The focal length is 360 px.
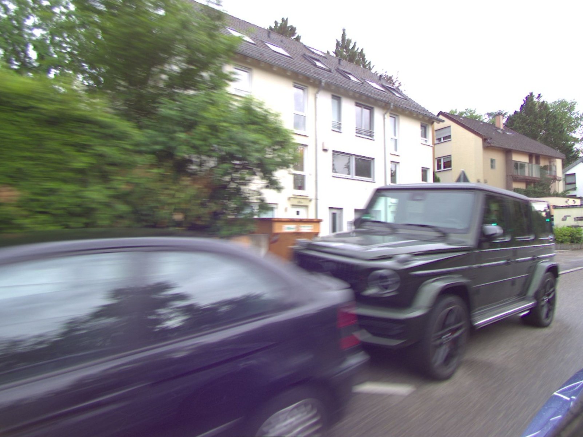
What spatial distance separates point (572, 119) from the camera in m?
75.6

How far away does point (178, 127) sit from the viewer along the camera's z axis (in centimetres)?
696

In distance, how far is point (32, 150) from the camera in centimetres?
486

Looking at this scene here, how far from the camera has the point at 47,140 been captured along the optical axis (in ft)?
16.3

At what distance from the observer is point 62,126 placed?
16.8 feet

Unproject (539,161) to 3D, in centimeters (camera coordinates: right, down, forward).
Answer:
(2270, -504, 3420)

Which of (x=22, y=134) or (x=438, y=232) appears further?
(x=22, y=134)

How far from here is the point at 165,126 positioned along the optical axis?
7039 mm

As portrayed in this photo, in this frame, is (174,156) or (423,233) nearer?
(423,233)

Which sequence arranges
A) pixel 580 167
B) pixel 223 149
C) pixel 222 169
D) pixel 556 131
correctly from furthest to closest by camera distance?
pixel 556 131 → pixel 580 167 → pixel 222 169 → pixel 223 149

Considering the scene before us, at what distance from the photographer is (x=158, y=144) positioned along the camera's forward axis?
676cm

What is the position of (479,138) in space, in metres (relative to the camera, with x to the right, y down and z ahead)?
(15.74, -6.45, 31.13)

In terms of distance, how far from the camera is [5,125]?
4.65 meters

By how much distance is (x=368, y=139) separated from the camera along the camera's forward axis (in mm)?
20042

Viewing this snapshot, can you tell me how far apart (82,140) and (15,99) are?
921 mm

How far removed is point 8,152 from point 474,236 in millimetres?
5907

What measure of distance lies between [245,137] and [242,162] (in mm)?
535

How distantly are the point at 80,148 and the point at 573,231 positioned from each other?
2457cm

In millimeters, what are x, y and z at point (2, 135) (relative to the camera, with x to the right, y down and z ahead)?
(-3841, -1060, 4613)

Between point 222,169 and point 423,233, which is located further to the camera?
point 222,169

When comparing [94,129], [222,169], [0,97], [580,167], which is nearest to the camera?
[0,97]

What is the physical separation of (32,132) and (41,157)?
340 mm

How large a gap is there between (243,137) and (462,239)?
4.07m
